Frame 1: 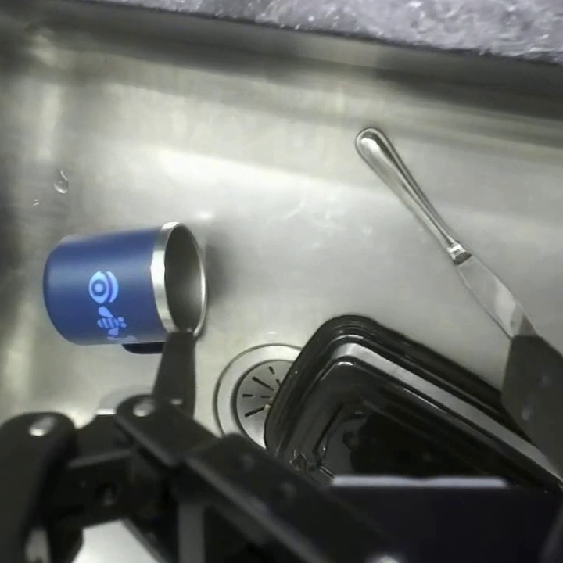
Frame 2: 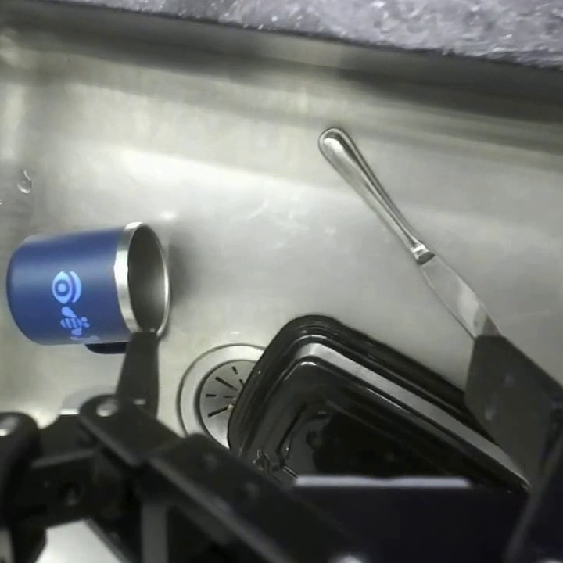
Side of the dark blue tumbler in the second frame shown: left.
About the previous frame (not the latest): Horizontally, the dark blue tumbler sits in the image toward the left.
